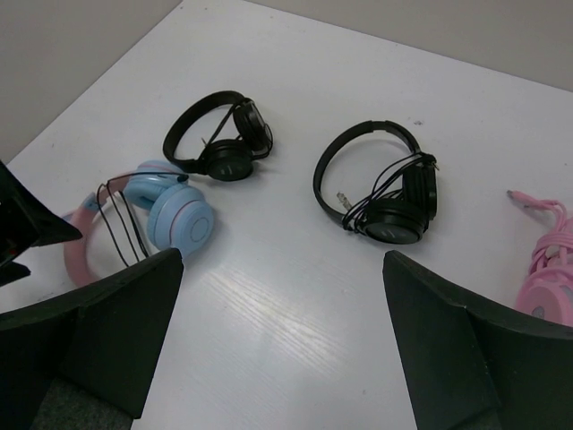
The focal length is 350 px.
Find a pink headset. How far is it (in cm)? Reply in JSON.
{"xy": [546, 295], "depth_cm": 31.1}
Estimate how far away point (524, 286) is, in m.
0.35
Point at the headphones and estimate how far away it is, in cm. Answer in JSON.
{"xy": [392, 217], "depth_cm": 37.9}
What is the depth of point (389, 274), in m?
0.14
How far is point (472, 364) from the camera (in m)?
0.07
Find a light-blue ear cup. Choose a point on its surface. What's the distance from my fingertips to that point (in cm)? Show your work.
Where the fingertips would meet: at (280, 257), depth ≈ 14.9 cm
Light-blue ear cup: at (180, 223), depth ≈ 41.6 cm
Forward = object depth - fingertip depth = 41.6 - 14.9 = 26.7 cm
Right of the fingertips ≈ -12.9 cm
Down from the fingertips ≈ -0.6 cm
Total distance = sqrt(forward^2 + right^2 + down^2) = sqrt(26.7^2 + (-12.9)^2 + (-0.6)^2) = 29.7 cm
